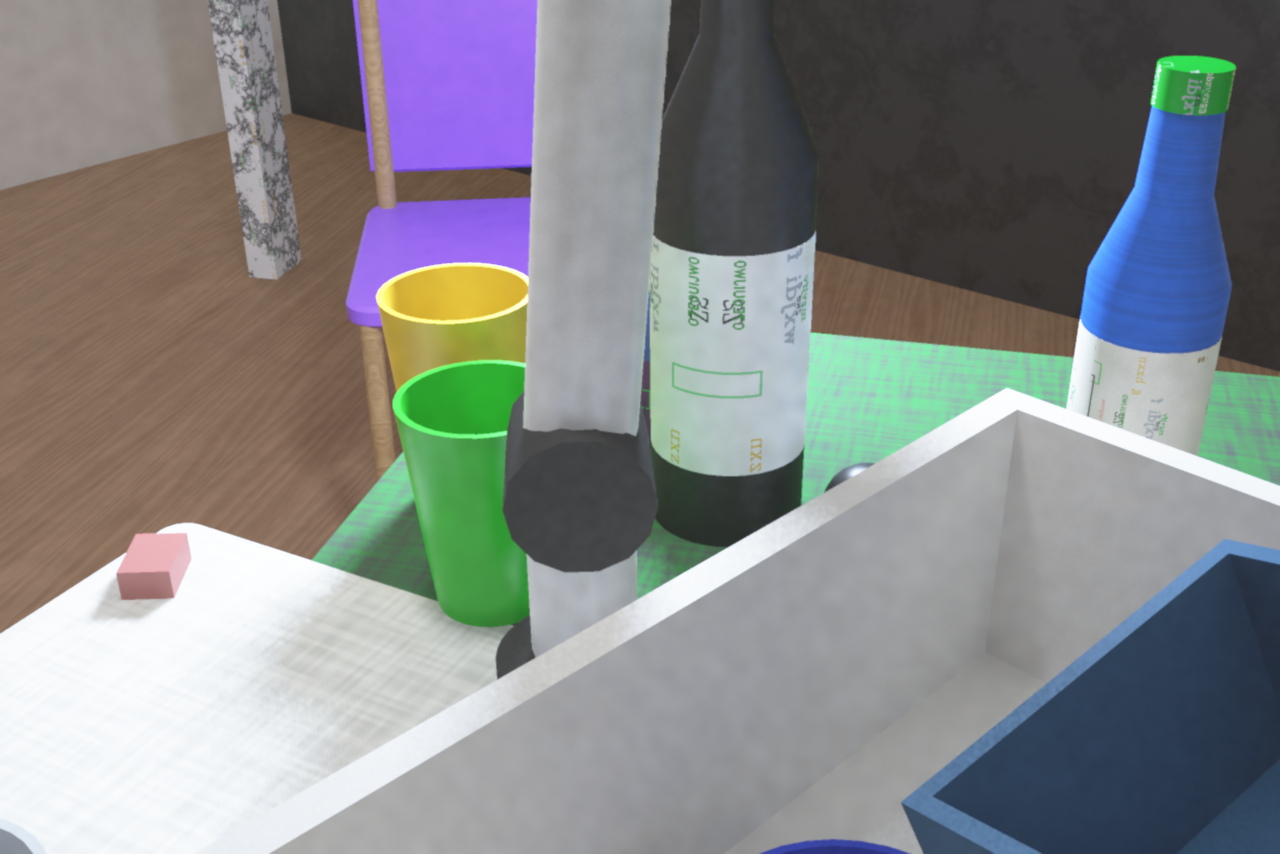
The block at pixel (154, 566) is approximately 3.0 cm in width.
The distance between the lens and the cup at pixel (465, 486) is 57.4 cm.
Measured from the camera, the block at pixel (154, 566) is 63.6 cm away.
